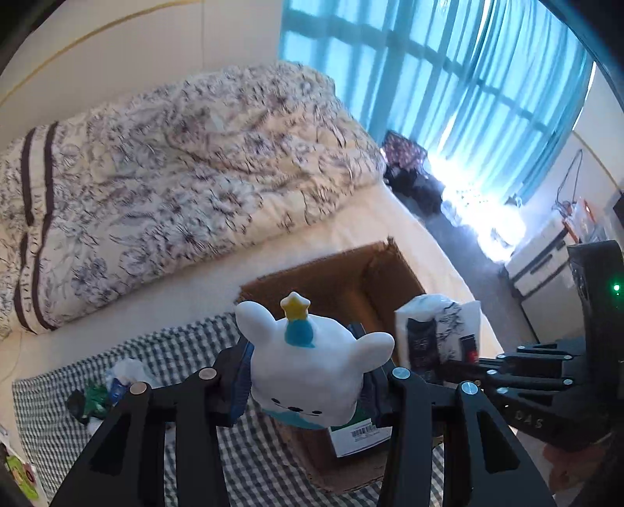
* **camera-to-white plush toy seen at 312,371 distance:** 8.0 cm
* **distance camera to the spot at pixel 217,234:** 42.7 cm
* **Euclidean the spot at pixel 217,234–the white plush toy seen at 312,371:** 39.7 cm
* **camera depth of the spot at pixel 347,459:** 28.8 cm
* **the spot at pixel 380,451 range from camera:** 29.5 cm
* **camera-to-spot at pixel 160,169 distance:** 49.2 cm
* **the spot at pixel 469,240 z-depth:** 145.6 cm
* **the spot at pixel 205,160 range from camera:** 48.1 cm
